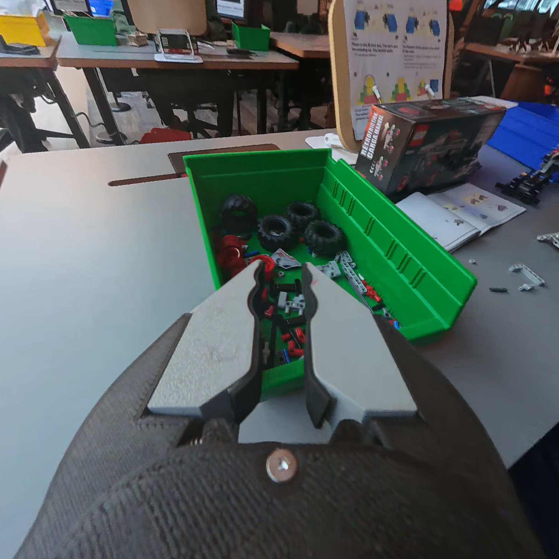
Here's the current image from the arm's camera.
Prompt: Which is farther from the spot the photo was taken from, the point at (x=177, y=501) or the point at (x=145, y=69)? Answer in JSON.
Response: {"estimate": "point at (x=145, y=69)"}

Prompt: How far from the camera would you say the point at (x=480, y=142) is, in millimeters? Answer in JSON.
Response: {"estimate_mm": 499}

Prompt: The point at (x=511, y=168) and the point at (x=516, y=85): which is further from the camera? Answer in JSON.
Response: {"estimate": "point at (x=516, y=85)"}

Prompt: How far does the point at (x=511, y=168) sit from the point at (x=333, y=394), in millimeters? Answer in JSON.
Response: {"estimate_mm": 902}

